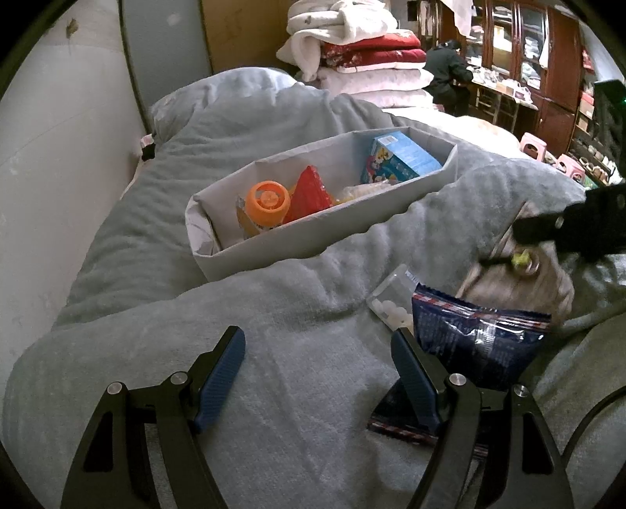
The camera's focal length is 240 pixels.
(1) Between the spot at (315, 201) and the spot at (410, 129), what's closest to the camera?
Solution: The spot at (315, 201).
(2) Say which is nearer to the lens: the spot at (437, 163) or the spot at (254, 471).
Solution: The spot at (254, 471).
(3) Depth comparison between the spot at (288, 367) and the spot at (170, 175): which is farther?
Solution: The spot at (170, 175).
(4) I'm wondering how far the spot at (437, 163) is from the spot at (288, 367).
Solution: 235 mm.
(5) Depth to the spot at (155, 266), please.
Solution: 197 mm.
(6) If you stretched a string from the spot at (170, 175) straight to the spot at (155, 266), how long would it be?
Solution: 168 mm.
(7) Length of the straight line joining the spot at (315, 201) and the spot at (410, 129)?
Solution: 195 mm.
